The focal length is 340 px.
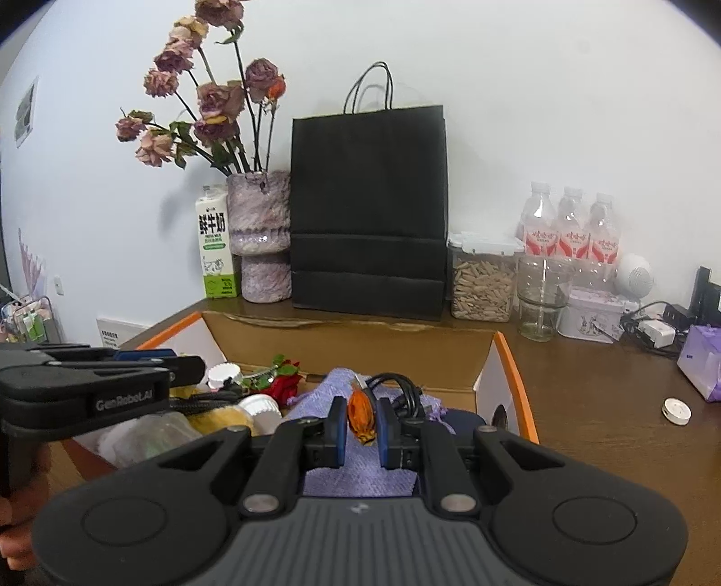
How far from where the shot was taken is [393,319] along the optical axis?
20.25 inches

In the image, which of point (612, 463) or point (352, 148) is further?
point (352, 148)

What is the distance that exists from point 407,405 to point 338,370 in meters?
0.075

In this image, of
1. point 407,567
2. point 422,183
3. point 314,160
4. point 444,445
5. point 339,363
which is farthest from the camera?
point 314,160

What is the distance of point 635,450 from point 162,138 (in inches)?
30.01

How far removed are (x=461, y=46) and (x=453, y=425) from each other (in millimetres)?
604

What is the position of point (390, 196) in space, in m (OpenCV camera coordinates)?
(0.042, -0.188, 0.465)

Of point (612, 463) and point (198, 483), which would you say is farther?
point (612, 463)

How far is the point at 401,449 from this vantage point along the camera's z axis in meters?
0.091

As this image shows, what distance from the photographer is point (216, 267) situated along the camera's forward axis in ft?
2.030

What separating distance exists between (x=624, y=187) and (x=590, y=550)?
2.122 feet

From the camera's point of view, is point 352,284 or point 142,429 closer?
point 142,429

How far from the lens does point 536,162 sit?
468 mm

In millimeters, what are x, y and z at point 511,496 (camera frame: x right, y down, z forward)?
(29, 33, 54)

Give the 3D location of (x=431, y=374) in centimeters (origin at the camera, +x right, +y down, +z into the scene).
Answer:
(7.0, 4.9, 32.4)

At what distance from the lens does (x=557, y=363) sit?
37.0 cm

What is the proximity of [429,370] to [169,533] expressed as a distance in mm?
299

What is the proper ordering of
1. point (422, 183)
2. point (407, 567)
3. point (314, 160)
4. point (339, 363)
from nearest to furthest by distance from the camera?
point (407, 567) < point (339, 363) < point (422, 183) < point (314, 160)

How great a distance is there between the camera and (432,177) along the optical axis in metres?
0.431

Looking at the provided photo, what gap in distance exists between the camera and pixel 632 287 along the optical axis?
1.415ft

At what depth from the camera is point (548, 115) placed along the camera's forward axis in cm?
42.4

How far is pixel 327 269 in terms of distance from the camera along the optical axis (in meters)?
0.536

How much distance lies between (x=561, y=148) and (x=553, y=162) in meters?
0.031
